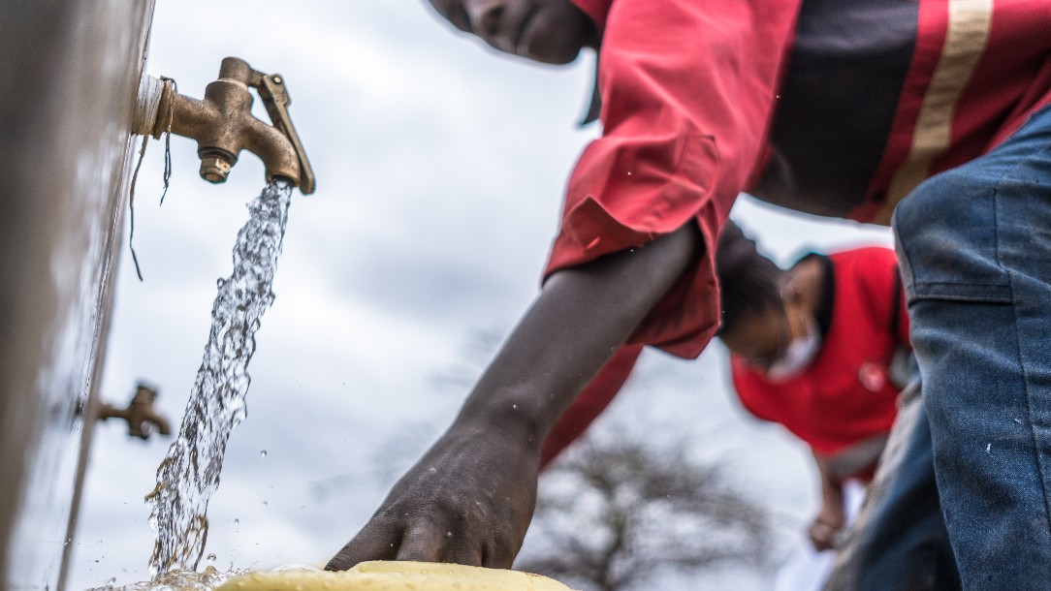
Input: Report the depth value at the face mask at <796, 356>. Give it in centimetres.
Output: 193.7 centimetres.
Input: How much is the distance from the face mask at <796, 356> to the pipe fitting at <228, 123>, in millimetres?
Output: 1090 millimetres.
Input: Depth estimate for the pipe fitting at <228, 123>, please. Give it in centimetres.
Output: 100.8 centimetres.
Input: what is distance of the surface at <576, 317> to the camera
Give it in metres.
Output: 1.034 metres.
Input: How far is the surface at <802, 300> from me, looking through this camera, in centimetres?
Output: 195.7 centimetres.
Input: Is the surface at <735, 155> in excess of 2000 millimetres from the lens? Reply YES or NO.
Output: NO.
